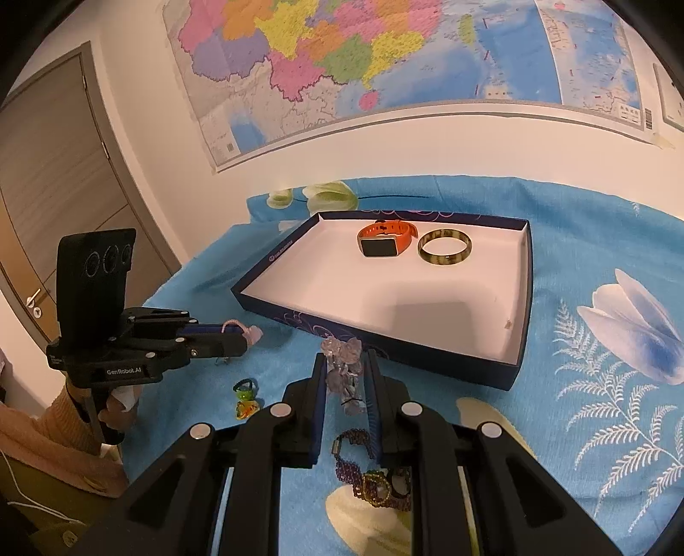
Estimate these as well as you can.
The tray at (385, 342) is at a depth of 179 millimeters.
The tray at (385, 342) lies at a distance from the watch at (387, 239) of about 138 millimeters.
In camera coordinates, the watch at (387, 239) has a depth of 279 millimeters.
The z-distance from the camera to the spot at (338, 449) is 153 millimeters.
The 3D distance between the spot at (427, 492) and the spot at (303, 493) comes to 128 millimeters.
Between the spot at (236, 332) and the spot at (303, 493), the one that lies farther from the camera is the spot at (236, 332).
